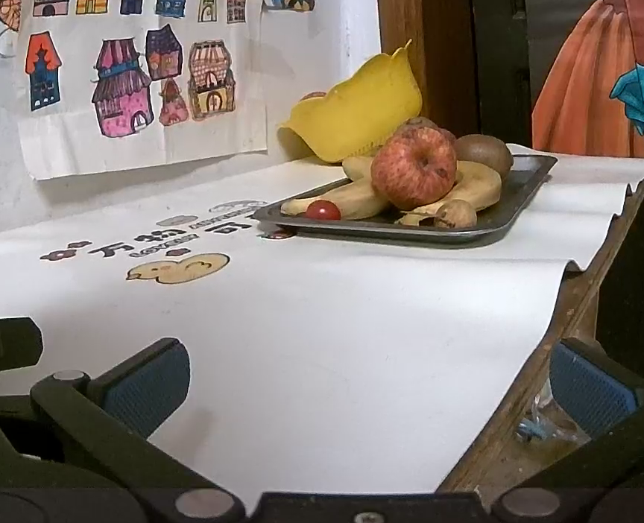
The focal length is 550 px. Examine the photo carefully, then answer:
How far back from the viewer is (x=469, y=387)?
7.76 inches

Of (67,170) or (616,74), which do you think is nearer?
(67,170)

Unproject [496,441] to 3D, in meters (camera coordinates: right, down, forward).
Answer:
(0.057, 0.061, 0.174)

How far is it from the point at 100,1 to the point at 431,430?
0.562 metres

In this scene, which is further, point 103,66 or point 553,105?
point 553,105

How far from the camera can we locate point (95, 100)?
0.554 meters

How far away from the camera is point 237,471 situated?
0.165 meters

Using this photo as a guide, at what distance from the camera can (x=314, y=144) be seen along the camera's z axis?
0.733m

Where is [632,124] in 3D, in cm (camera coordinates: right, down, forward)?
(58.5, -25.2, 91.5)

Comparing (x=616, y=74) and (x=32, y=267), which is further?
(x=616, y=74)

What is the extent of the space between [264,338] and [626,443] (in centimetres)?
20.1

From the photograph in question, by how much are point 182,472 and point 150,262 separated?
0.332 metres

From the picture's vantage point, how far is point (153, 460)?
6.8 cm

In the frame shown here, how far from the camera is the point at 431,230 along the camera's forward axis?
35.3 cm

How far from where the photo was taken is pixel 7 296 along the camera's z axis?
1.068 ft

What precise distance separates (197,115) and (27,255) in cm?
32.4

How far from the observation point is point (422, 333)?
0.242 metres

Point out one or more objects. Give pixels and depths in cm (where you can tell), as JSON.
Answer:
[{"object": "paper-covered table", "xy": [334, 337], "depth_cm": 25.0}, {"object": "kiwi", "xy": [484, 154]}, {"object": "small tomato", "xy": [323, 210], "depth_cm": 41.8}, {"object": "dark metal tray", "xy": [520, 195], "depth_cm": 41.5}, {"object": "red apple", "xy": [414, 167], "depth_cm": 40.3}, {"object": "yellow bowl", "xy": [364, 113], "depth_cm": 67.9}]
